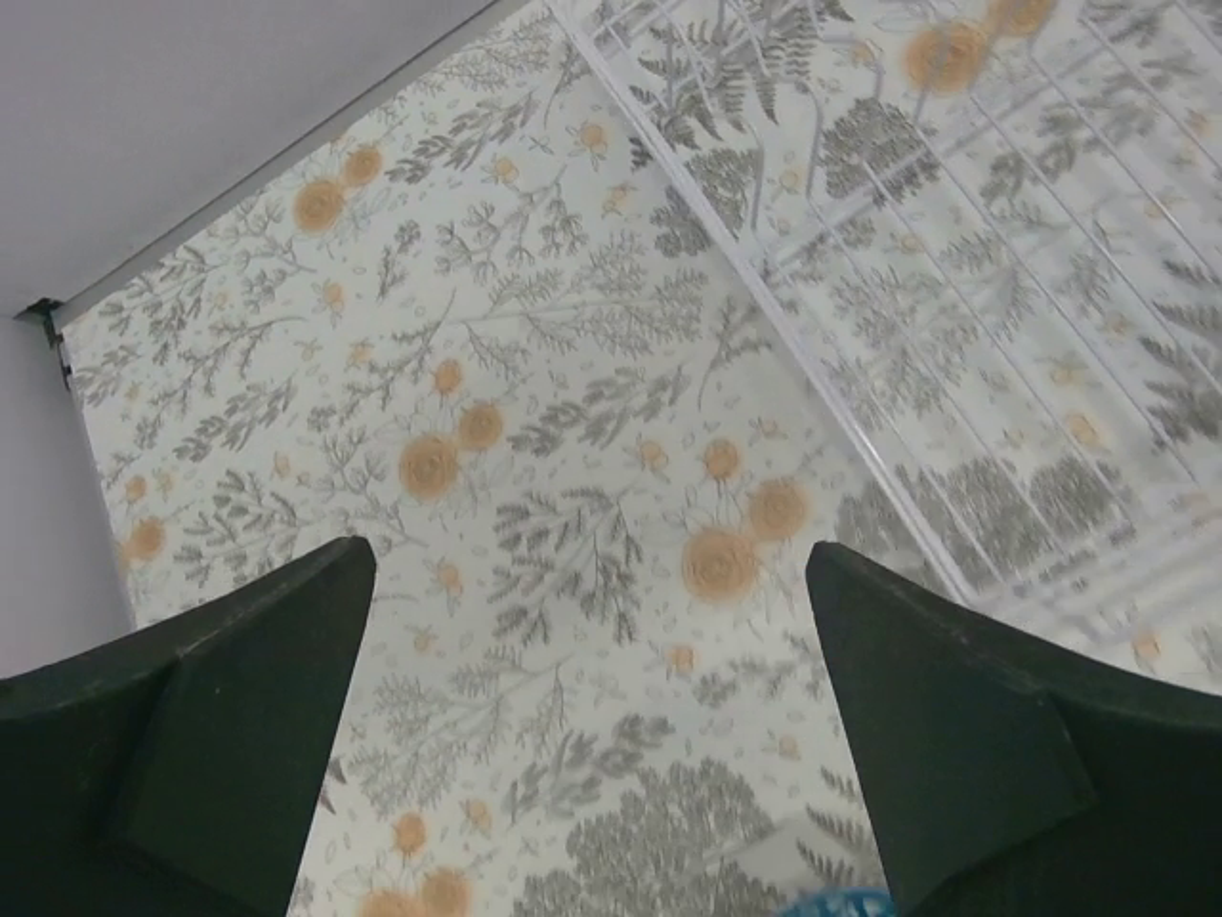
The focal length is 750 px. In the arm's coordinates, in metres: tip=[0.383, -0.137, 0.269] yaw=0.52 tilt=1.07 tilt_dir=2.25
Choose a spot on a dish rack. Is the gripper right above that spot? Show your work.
Dish rack: pixel (961, 199)
Going straight down, the gripper lands at: (735, 580)
Gap right in the picture ~ 0.120 m
Gap up in the picture ~ 0.187 m
Picture right, in the arm's axes = (cos(yaw), sin(yaw)) = (cos(0.52), sin(0.52)) = (0.868, 0.497)
Picture up, in the arm's axes = (-sin(yaw), cos(yaw)) = (-0.497, 0.868)
Move = gap right * picture right + gap up * picture up = 0.120 * (0.868, 0.497) + 0.187 * (-0.497, 0.868) = (0.011, 0.222) m
Target = tip + move = (0.383, -0.137) + (0.011, 0.222) = (0.394, 0.085) m
Distance to move = sqrt(0.011**2 + 0.222**2) = 0.222 m
Lined up (within 0.02 m)? 0.222 >= 0.02, so no
